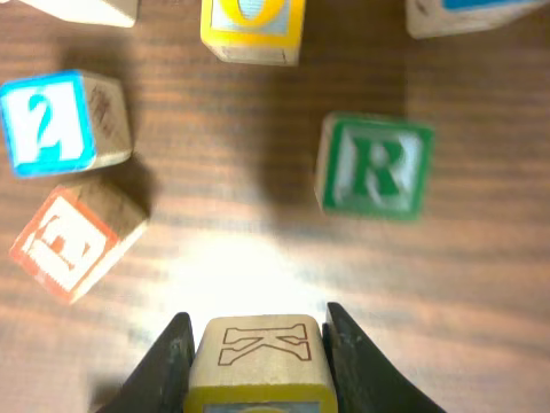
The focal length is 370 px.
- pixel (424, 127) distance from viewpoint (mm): 112
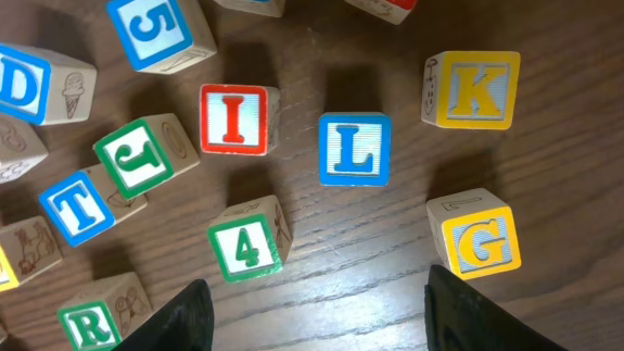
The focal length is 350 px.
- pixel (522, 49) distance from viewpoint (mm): 163
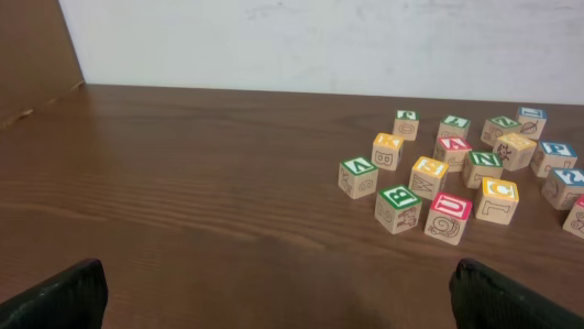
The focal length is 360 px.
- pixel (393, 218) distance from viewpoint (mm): 330
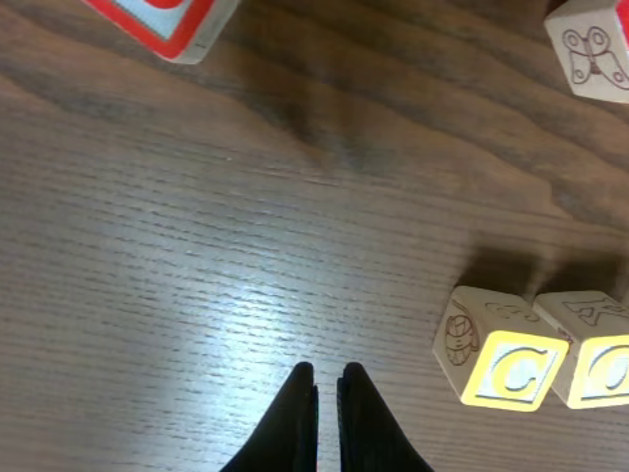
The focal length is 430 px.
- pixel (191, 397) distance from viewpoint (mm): 167
